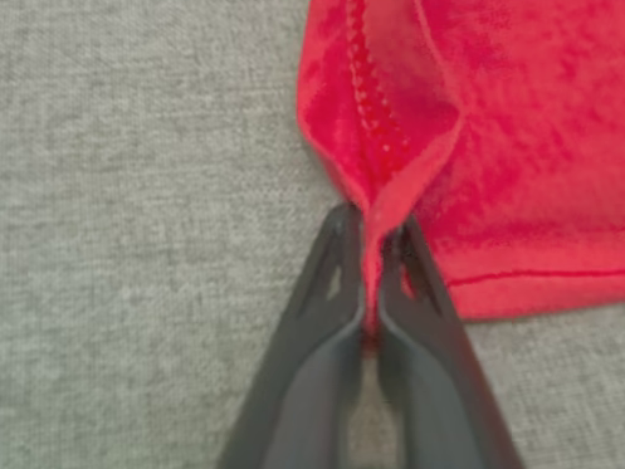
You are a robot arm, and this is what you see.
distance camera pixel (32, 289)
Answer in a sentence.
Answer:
The distance between the camera and pixel (32, 289) comes out to 9.1 cm.
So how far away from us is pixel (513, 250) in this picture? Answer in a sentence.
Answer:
The image puts pixel (513, 250) at a depth of 9.4 cm.
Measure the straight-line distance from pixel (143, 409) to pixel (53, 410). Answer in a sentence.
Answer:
The segment joining pixel (143, 409) and pixel (53, 410) has a length of 1.2 cm.
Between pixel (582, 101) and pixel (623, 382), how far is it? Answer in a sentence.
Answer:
The actual distance between pixel (623, 382) and pixel (582, 101) is close to 4.4 cm.
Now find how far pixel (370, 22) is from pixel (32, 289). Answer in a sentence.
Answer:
The straight-line distance between pixel (32, 289) and pixel (370, 22) is 6.5 cm.
